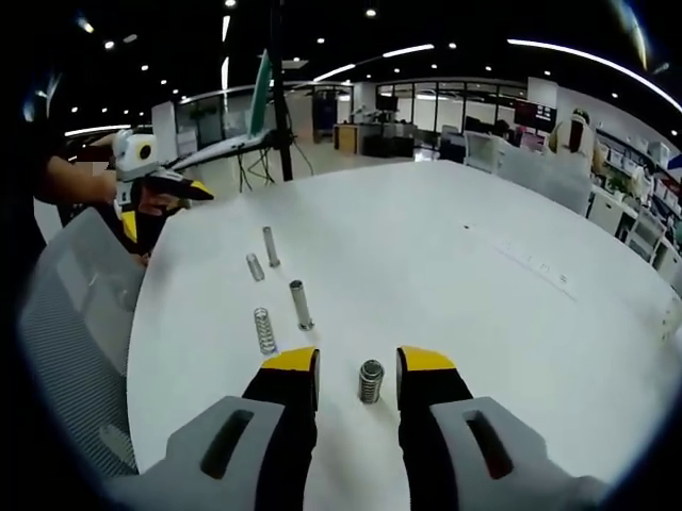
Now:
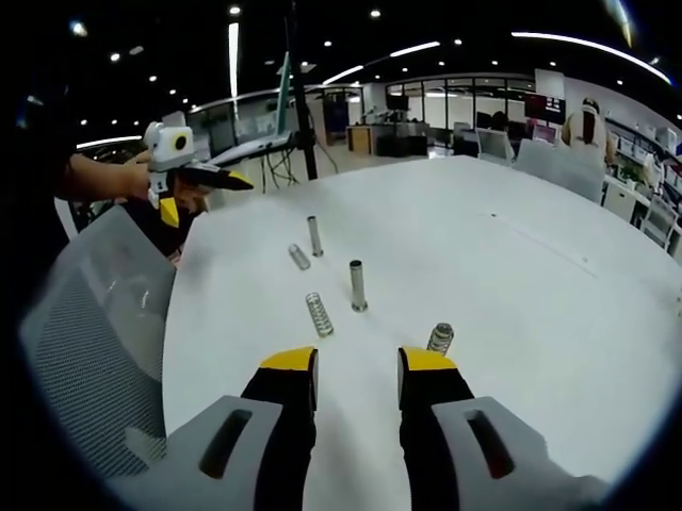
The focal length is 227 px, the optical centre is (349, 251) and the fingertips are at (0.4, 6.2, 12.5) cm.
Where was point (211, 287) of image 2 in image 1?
[172, 294]
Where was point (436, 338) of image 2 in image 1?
[363, 376]
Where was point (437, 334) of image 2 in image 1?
[364, 373]
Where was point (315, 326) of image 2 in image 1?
[259, 343]
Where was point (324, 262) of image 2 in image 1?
[279, 274]
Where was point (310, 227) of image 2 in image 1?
[265, 237]
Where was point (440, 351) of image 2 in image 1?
[373, 386]
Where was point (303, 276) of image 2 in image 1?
[257, 287]
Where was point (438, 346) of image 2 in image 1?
[366, 383]
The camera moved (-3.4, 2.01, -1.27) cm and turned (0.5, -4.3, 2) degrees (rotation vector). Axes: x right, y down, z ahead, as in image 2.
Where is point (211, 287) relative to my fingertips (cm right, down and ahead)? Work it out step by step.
Same point in image 1: (172, 294)
Lens distortion: too large to triangulate
Estimated depth ≈ 27.8 cm
Right of the camera ≈ -19.8 cm
Down from the camera ≈ 5.3 cm
From the fingertips = (right, down, depth) − fingertips = (-19.8, 5.3, 27.8) − (0.4, 6.2, 12.5) = (-20.2, -0.9, 15.3) cm
If I closed now, would that point be between the fingertips? no
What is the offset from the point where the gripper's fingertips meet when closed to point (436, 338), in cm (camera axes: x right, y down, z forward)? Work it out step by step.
Same point in image 1: (363, 376)
Lens distortion: too large to triangulate
Estimated depth ≈ 13.6 cm
Right of the camera ≈ 5.8 cm
Down from the camera ≈ 5.8 cm
From the fingertips = (right, down, depth) − fingertips = (5.8, 5.8, 13.6) − (0.4, 6.2, 12.5) = (5.4, -0.4, 1.1) cm
If I closed now, would that point be between the fingertips? no
